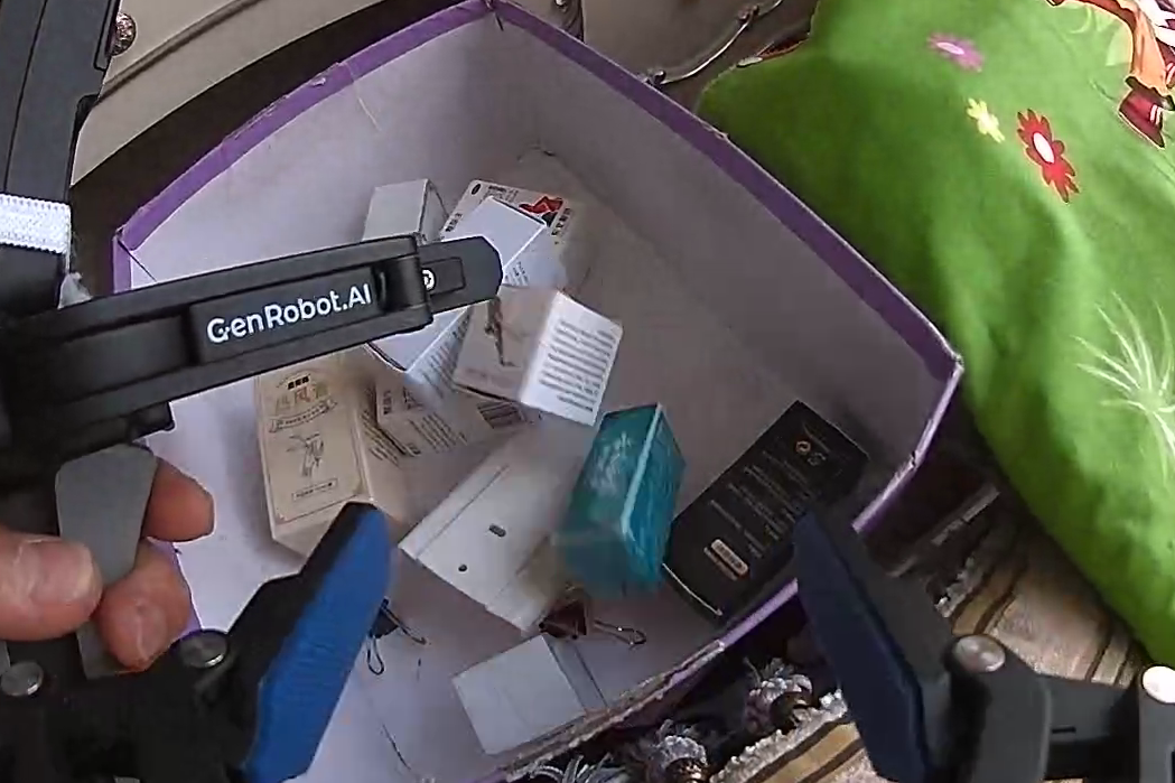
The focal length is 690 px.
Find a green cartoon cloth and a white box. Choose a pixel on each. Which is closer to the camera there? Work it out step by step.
Green cartoon cloth: at (1146, 326), depth ≈ 17.3 cm
White box: at (542, 352), depth ≈ 25.3 cm
Depths: 17.3 < 25.3
Closer to the camera: green cartoon cloth
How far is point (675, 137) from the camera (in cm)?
26.3
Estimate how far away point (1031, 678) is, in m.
0.06
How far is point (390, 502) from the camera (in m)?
0.27
